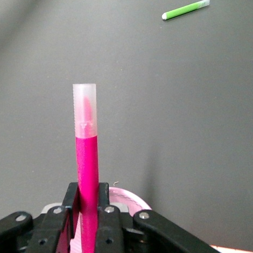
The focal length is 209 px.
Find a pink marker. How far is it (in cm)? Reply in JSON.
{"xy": [86, 156], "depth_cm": 14.0}
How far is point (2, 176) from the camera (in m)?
0.318
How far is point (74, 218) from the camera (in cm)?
13.7
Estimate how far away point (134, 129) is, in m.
0.335
